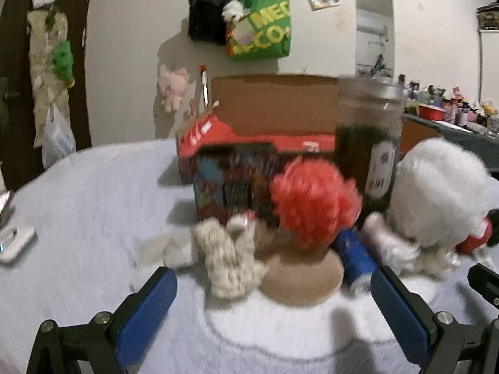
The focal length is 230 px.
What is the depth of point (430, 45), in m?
1.125
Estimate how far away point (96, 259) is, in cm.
14.5
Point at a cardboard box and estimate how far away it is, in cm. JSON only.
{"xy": [267, 121], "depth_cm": 48.8}
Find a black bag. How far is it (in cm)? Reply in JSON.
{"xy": [206, 23], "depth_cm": 87.7}
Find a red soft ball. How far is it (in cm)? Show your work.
Pixel: (316, 202)
Opposite edges: (282, 174), (346, 228)
Span in pixels = √((346 - 282)² + (228 - 174)²) = 84 px
Physical span ≈ 4.9 cm
Distance = focal length × physical span / span in pixels = 230 × 4.9 / 84 = 13.4 cm
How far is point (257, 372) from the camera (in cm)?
8.8
